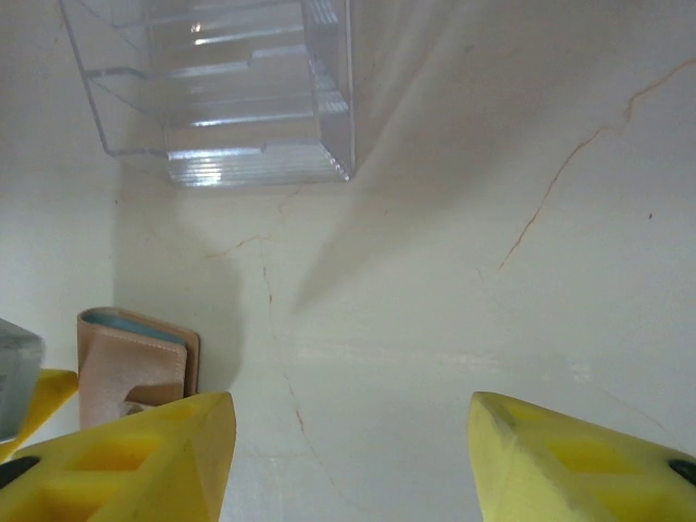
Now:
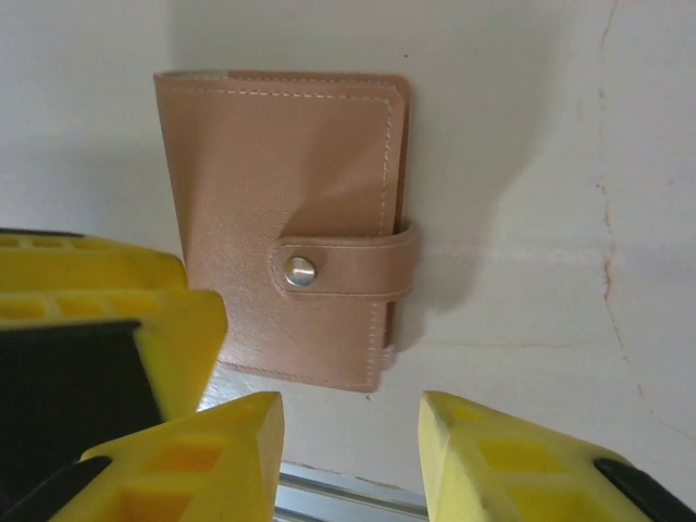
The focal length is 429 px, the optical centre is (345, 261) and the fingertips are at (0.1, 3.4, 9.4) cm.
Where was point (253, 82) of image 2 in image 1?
[113, 329]
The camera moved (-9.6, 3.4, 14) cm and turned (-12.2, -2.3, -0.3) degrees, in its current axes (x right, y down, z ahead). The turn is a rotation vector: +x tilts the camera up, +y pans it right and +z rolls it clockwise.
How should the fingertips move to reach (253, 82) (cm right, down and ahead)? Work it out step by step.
Same point in image 1: (113, 329)
Lens distortion: small
Corrected for the turn = (113, 329) rotated by (12.2, 2.3, 0.3) degrees = (137, 235)
Disparity in y = 235 - 82 = 153 px
Pixels from centre = 235 - 261 = -26 px
Depth = (focal length · move down - pixels from centre · move ahead) / disparity = (429 · 3.4 - (-26) · 14) / 153 = (1458.6 - (-364)) / 153 = 1822.6 / 153 = 11.9 cm
Right of the camera = (x - centre x) · depth / focal length = (253 - 345) · 11.9 / 429 = -2.6 cm
Down from the camera = (y - centre y) · depth / focal length = (82 - 261) · 11.9 / 429 = -5.0 cm
From the fingertips = (right, down, depth) - fingertips = (-2.6, -5.0, 11.9) - (0.1, 3.4, 9.4) = (-2.7, -8.4, 2.5) cm
Between the fingers? no
